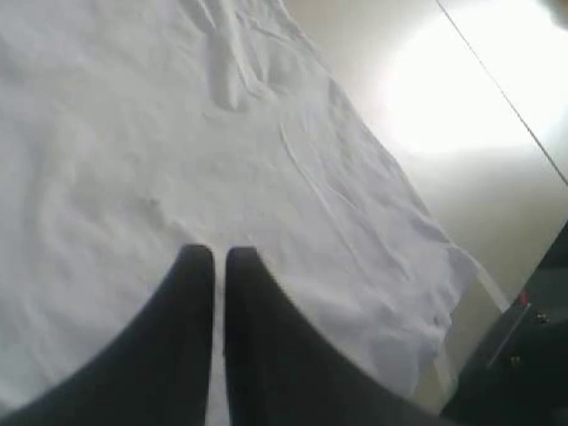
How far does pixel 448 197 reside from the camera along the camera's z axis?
0.606 m

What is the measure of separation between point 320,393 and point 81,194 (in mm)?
297

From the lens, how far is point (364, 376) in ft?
0.243

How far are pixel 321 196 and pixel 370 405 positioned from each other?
411mm

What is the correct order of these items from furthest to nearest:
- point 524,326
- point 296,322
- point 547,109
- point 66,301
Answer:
point 547,109
point 524,326
point 66,301
point 296,322

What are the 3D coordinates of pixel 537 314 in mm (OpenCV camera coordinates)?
(209, 82, 551)

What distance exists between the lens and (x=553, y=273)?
4.282ft

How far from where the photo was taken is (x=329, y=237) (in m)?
0.462

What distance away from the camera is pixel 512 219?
0.668 meters

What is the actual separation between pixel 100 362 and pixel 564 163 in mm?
847

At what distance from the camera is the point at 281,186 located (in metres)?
0.452

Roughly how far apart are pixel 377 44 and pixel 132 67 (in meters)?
0.328

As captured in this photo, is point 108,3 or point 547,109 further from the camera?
point 547,109

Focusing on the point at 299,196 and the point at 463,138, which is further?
the point at 463,138

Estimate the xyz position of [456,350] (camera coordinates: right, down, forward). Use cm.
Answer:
(13.2, 10.5, 51.2)

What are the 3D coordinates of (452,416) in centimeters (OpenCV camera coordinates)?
(11.8, 14.3, 47.2)

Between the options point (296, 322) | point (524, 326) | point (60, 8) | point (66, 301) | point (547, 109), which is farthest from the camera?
point (547, 109)

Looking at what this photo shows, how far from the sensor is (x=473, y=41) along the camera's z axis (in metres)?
0.827

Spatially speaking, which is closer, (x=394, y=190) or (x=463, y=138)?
(x=394, y=190)

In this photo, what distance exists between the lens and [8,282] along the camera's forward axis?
29.4 cm

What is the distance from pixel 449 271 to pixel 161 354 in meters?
0.485

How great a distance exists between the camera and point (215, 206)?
403 mm

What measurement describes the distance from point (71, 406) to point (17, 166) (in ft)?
0.950
